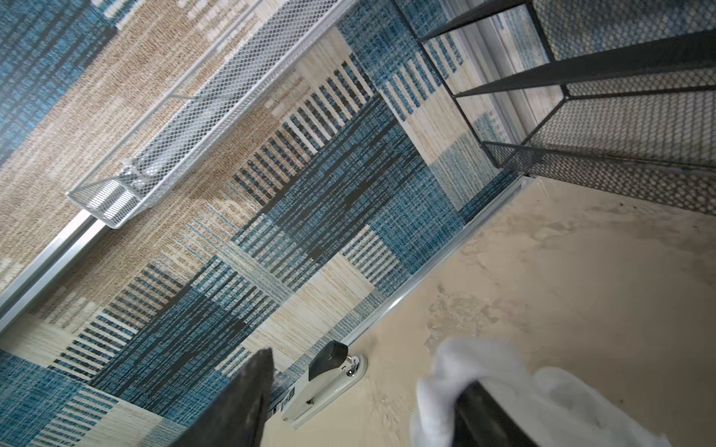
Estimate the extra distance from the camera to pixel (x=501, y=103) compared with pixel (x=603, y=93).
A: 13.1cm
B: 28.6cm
A
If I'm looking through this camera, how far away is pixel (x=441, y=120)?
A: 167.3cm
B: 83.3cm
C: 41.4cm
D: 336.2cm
C
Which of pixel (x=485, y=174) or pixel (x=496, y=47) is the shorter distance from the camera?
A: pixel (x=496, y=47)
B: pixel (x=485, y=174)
A
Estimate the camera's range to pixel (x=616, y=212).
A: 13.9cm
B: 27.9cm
B
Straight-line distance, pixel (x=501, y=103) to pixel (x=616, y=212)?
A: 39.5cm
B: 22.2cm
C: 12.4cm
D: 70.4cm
B
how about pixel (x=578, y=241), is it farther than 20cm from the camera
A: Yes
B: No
A
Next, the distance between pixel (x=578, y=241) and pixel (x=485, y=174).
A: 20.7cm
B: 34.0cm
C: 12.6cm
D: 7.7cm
A
